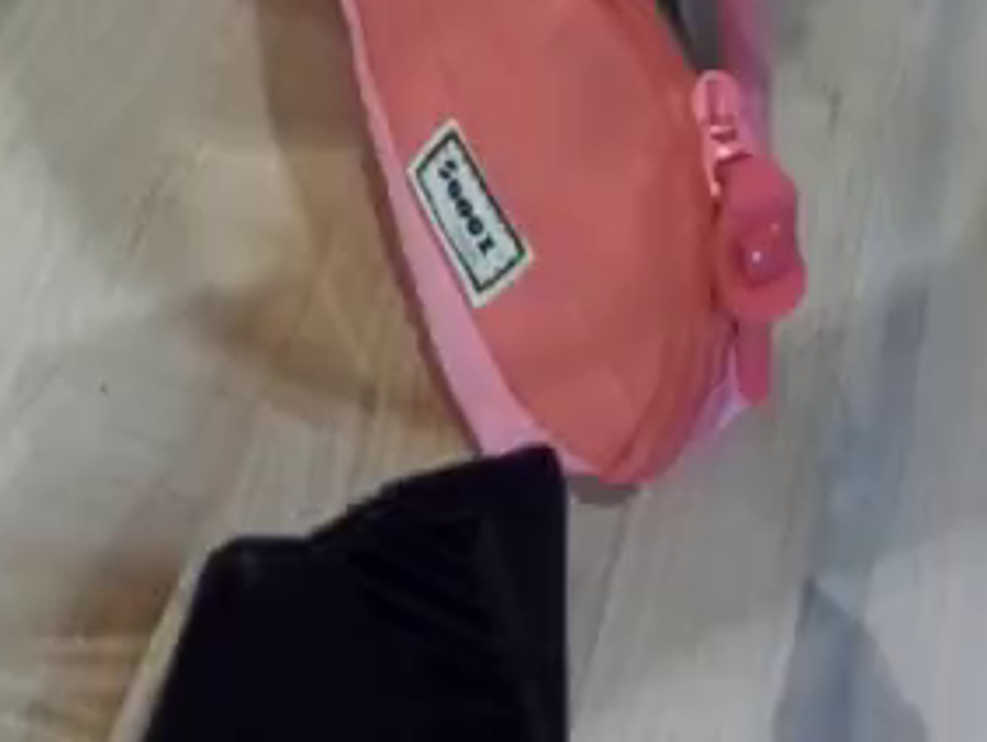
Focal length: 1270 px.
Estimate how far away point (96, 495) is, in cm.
27.2
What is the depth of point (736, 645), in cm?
30.2
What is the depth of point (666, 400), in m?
0.26
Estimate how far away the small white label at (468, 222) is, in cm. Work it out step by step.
Actual span ≈ 3.5 cm
Edges: (425, 148), (505, 284)
Span in pixels = √((505 − 425)² + (284 − 148)²) = 158 px
Depth = focal length × actual span / span in pixels = 1270 × 3.5 / 158 = 28.1 cm
